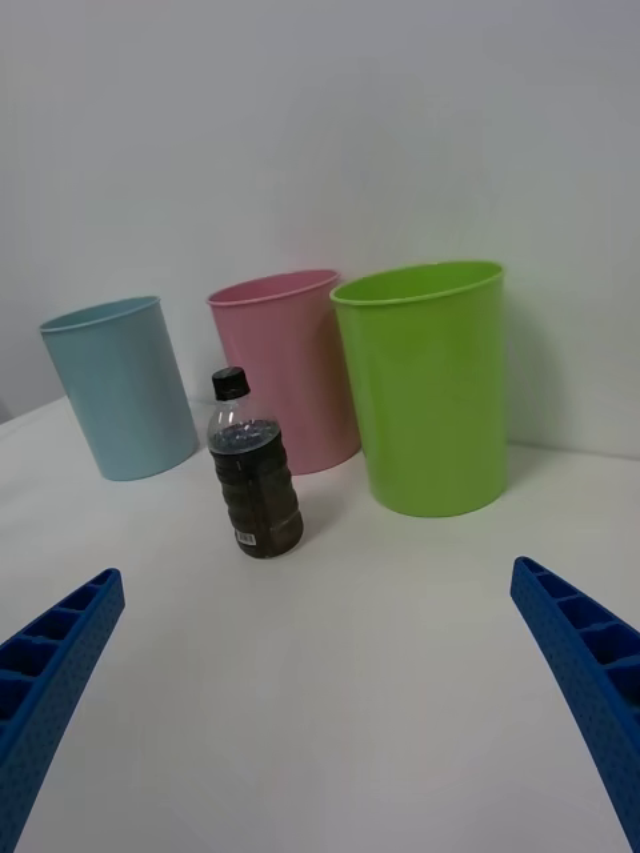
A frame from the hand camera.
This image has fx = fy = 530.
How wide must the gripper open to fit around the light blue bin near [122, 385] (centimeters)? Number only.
14.7
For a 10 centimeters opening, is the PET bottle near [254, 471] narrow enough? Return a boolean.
true
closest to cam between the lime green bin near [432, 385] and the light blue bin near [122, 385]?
lime green bin
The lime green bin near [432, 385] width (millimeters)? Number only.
142
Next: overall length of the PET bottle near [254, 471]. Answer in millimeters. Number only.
184
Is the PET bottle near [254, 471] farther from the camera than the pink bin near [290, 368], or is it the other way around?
pink bin
